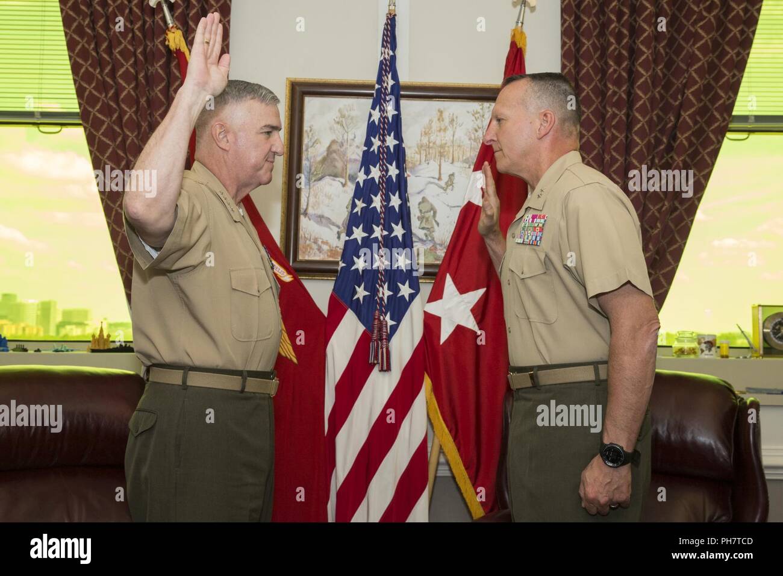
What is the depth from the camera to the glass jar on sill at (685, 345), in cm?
351.2
